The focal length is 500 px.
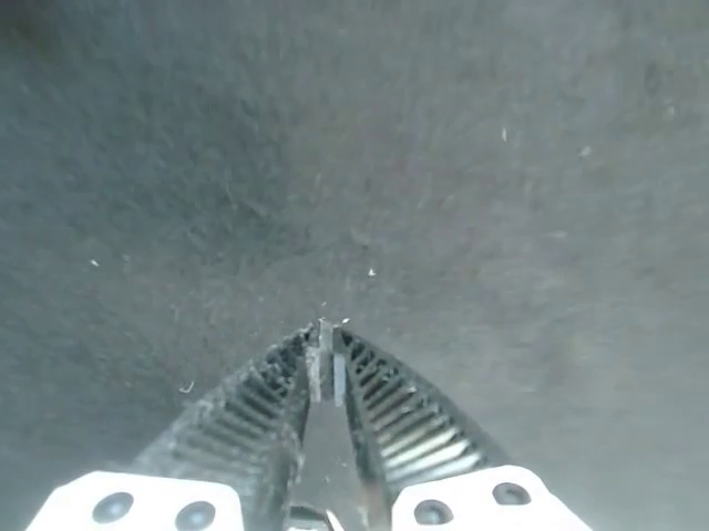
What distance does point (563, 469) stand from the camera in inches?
7.24

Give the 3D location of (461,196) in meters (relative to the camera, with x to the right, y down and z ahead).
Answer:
(0.035, -0.019, 0.160)

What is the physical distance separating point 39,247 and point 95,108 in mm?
45

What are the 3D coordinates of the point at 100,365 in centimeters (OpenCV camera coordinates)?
(-8.0, 3.5, 16.2)

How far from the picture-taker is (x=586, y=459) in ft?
0.602

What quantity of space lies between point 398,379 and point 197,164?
91mm

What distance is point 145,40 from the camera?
0.143 m

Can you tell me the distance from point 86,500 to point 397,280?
109mm

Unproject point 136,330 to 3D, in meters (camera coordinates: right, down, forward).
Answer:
(-0.067, 0.023, 0.160)

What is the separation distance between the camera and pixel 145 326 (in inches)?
6.30

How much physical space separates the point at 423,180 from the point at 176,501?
0.115 meters

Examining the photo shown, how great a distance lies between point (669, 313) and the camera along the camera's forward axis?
0.173 metres

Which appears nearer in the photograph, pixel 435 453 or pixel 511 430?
pixel 435 453

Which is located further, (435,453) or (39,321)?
(39,321)

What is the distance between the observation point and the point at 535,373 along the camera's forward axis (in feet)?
0.573

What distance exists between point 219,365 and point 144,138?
74mm

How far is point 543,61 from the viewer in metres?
0.153

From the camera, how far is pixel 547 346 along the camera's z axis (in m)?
0.173

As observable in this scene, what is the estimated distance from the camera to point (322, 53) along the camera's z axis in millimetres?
148

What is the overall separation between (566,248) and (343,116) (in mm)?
84

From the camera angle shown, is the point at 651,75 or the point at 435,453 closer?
the point at 435,453
